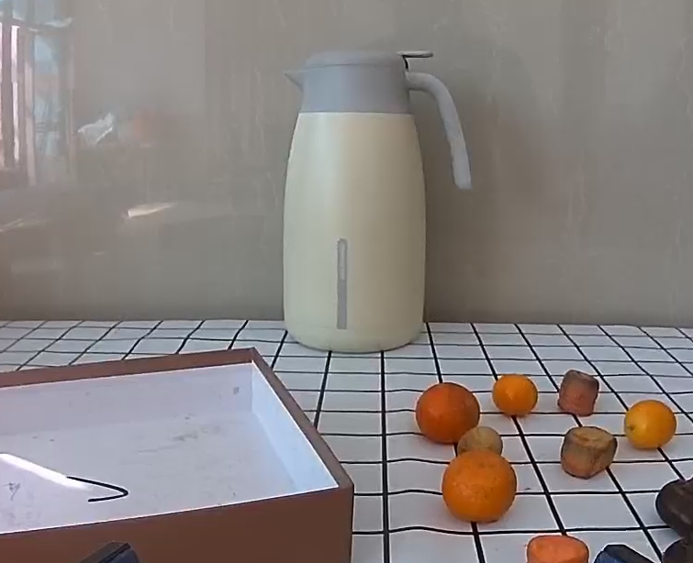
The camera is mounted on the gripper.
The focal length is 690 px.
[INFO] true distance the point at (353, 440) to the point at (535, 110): 43.4 centimetres
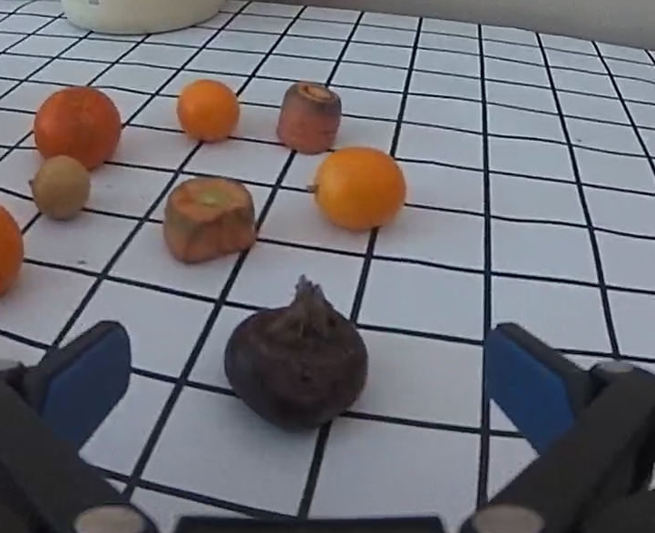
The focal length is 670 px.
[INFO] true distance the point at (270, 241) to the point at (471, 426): 11.3 centimetres
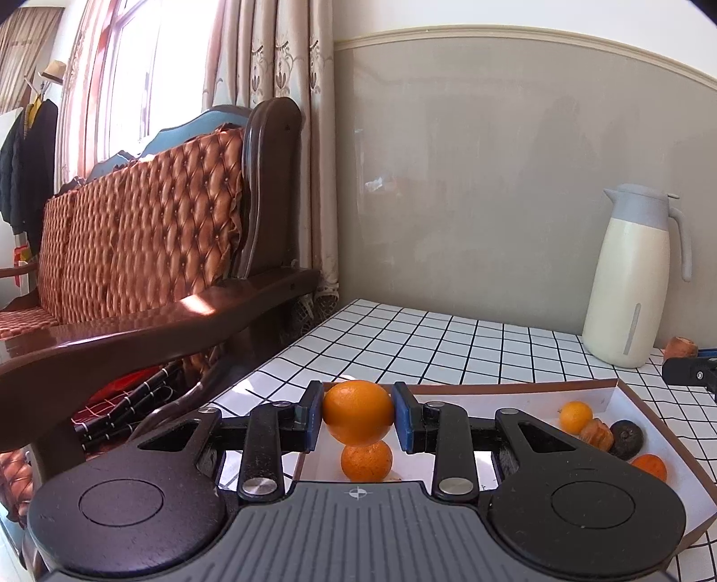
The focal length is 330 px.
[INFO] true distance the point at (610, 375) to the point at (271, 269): 58.7 centimetres
